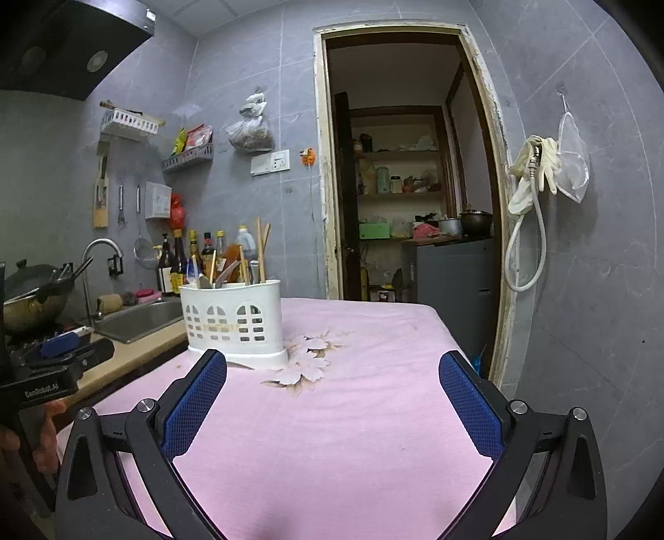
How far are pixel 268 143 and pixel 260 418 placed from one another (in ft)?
3.167

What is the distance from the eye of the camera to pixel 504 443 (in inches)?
2.01

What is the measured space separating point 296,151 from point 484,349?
1.291 metres

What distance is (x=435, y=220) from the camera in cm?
188.4

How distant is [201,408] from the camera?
0.262 feet

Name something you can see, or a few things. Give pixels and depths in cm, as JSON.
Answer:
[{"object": "caddy", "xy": [233, 324], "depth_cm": 35.5}]

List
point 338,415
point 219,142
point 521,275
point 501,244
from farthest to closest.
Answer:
point 219,142
point 501,244
point 521,275
point 338,415

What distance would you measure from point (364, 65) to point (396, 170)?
0.987m

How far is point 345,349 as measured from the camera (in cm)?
41.6

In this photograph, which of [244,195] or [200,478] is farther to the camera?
[244,195]

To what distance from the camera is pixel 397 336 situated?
0.446 meters

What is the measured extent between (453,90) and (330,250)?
1658mm

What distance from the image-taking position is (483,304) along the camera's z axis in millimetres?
1203

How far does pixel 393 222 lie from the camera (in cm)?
214.0

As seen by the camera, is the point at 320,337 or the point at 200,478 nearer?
the point at 200,478

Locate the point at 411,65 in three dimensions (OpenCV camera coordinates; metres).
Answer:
(0.579, -1.481, 1.259)

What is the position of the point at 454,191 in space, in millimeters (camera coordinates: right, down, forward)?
(1030, -709, 1843)

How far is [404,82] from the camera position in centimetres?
155.1
